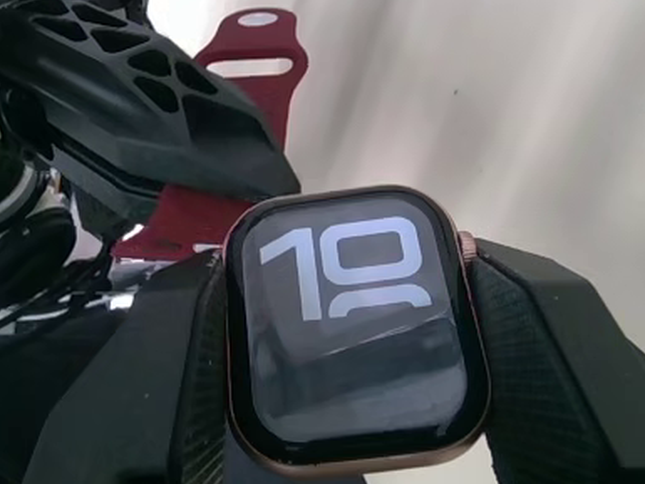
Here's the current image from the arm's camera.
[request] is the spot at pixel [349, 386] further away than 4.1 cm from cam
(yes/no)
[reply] Yes
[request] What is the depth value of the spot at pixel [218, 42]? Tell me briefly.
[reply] Somewhere near 16.2 cm.
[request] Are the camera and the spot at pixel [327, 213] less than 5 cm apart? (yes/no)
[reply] No
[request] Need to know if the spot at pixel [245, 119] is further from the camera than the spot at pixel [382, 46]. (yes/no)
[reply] No
